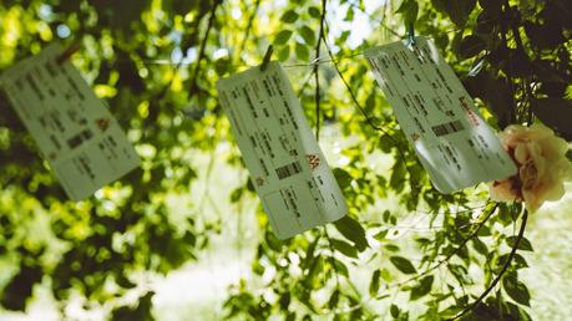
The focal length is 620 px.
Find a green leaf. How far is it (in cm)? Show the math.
Position in the image: (352, 232)
Edges: (340, 219), (367, 246)
Span in the image = √((367 - 340)² + (246 - 219)²) = 38 px
Physical span ≈ 5.1 cm
Distance from the camera = focal length · physical span / span in the image = 620 · 5.1 / 38 = 83.2 cm
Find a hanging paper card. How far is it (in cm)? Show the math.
Position in the image: (281, 151)
Edges: (244, 72), (314, 225)
Span in the image = √((314 - 244)² + (225 - 72)²) = 168 px
Physical span ≈ 18.2 cm
Distance from the camera = focal length · physical span / span in the image = 620 · 18.2 / 168 = 67.2 cm
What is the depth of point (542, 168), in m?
0.647
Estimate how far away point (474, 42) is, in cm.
76.5
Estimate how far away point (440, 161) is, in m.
0.647
